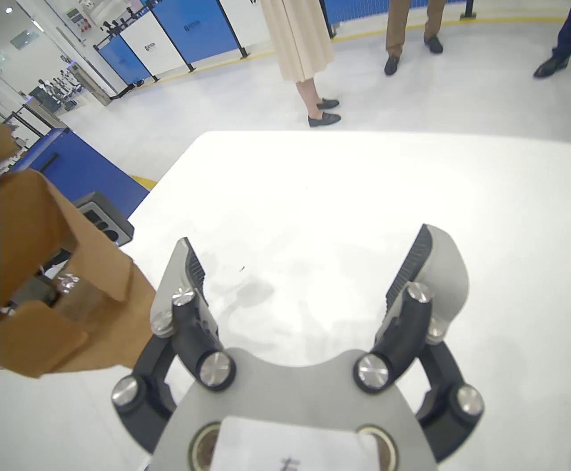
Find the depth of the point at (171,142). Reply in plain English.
Depth: 2.33 metres.
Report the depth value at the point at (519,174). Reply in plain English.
0.32 metres.
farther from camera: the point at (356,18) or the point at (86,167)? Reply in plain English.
the point at (356,18)
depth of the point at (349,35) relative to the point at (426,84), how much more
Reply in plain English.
The point at (349,35) is 0.94 metres farther back.
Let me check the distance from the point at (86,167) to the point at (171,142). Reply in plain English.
approx 1.39 metres
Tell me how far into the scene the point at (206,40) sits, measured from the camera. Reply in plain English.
I'd say 3.15 metres.
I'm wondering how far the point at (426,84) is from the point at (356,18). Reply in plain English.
The distance is about 1.64 metres.
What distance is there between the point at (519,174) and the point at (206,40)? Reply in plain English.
Roughly 4.29 metres.
